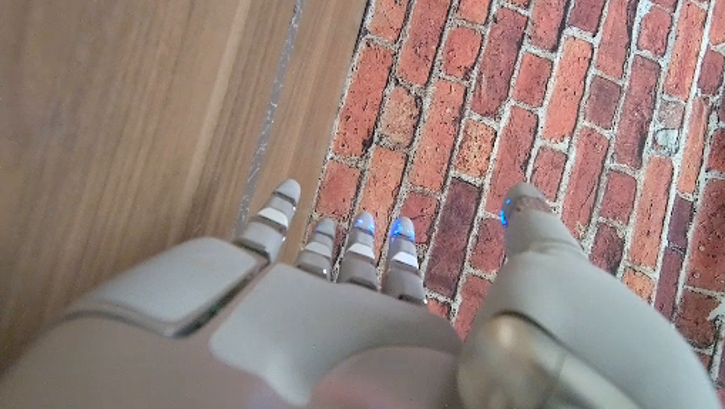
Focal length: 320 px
the surface at column 469, row 218 depth value: 0.523 meters.
the surface at column 53, row 12 distance to camera: 0.106 meters.
estimated depth of the surface at column 722, row 361: 0.489 meters.
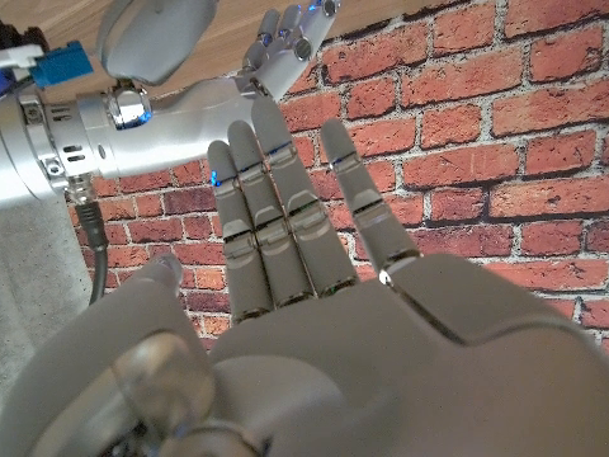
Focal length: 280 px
the surface at column 152, row 238 depth value: 0.750 meters.
the surface at column 466, row 142 distance to camera: 0.561 meters.
estimated depth of the surface at column 444, row 352: 0.060 meters.
